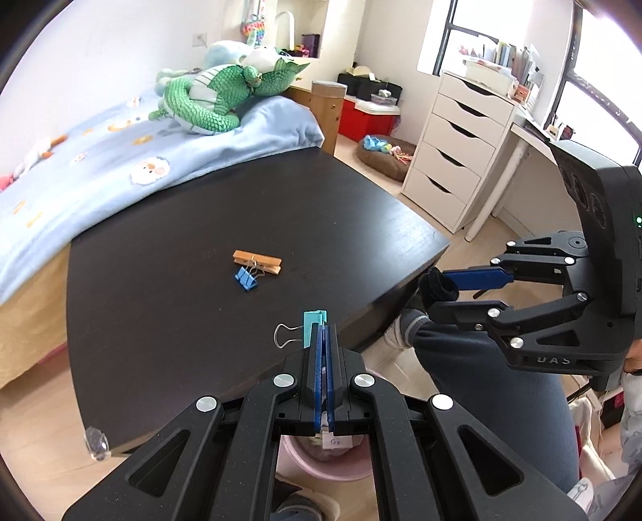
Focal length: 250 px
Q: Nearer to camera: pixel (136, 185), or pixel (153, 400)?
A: pixel (153, 400)
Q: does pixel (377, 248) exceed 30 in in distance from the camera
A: no
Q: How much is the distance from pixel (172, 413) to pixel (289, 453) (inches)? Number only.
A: 8
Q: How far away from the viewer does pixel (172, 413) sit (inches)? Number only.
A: 7
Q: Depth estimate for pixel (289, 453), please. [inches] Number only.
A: 12
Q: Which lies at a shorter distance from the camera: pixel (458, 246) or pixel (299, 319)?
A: pixel (299, 319)
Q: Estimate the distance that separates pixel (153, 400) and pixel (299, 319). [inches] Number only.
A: 7
